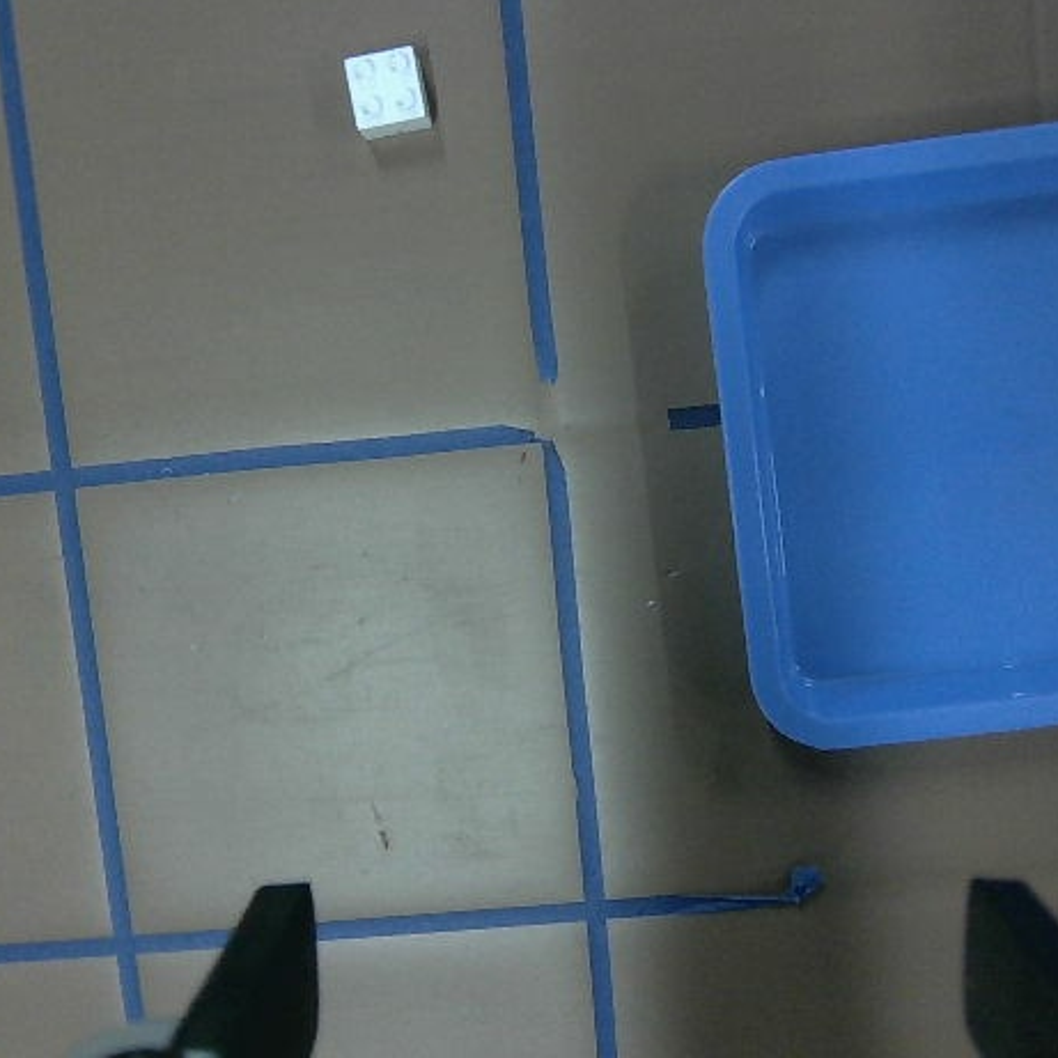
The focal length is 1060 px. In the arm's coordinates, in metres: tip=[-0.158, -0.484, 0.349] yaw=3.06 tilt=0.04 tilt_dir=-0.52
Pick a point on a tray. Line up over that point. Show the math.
Tray: pixel (1004, 347)
Where the gripper would land: (619, 564)
Gap right in the image ~ 0.182 m
Gap up in the image ~ 0.102 m
Image right, in the arm's axes = (cos(yaw), sin(yaw)) = (cos(3.06), sin(3.06)) = (-0.997, 0.082)
Image up, in the arm's axes = (-sin(yaw), cos(yaw)) = (-0.082, -0.997)
Move = gap right * image right + gap up * image up = 0.182 * (-0.997, 0.082) + 0.102 * (-0.082, -0.997) = (-0.190, -0.087) m
New position = tip + move = (-0.158, -0.484) + (-0.190, -0.087) = (-0.348, -0.571) m
Distance to move = sqrt((-0.190)**2 + (-0.087)**2) = 0.209 m
Lined up before moving (within 0.02 m)? 0.209 >= 0.02, so no
